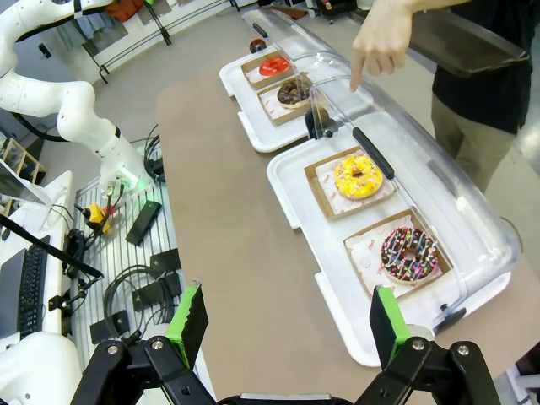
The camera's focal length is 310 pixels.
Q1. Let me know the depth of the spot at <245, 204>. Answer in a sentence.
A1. The camera is separated from the spot at <245, 204> by 64.5 cm.

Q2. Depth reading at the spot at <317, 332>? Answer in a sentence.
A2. From the lens, the spot at <317, 332> is about 47.0 cm away.

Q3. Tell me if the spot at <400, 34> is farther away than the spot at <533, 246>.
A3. no

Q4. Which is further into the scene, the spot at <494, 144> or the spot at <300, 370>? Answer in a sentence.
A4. As for the spot at <494, 144> and the spot at <300, 370>, the farther away is the spot at <494, 144>.

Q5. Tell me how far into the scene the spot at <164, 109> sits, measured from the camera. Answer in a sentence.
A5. Looking through the camera, the spot at <164, 109> is about 94.7 cm away.

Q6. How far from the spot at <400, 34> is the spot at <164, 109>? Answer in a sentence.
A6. Going straight from the spot at <164, 109> to the spot at <400, 34> covers 80.1 cm.

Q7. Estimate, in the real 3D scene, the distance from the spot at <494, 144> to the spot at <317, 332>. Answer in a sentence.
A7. From the spot at <494, 144> to the spot at <317, 332> it is 72.0 cm.

